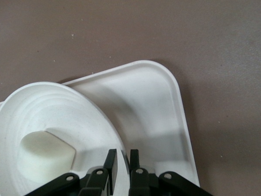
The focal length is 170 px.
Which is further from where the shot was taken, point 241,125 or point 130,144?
point 130,144

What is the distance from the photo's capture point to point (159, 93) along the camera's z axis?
162mm

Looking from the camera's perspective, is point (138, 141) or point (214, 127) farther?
point (138, 141)

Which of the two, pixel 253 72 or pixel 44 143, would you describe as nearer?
pixel 253 72

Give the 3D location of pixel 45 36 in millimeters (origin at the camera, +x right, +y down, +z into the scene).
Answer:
(-108, -78, 214)

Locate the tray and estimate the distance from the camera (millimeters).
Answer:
(167, 105), 160 millimeters

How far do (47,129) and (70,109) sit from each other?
4.5cm

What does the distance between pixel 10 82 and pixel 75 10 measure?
14.0 centimetres

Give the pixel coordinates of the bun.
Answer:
[46,156]

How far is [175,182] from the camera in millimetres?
103

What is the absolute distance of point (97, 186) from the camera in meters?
0.101

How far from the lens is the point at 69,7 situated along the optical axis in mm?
198

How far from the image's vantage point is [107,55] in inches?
7.24

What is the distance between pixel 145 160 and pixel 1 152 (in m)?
0.188

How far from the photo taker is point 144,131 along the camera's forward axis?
0.171 m

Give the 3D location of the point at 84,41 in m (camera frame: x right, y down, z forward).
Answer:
(-0.052, -0.065, 0.194)

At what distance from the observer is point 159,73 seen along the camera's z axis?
161mm

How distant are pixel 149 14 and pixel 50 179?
0.645ft

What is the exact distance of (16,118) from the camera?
0.716 ft
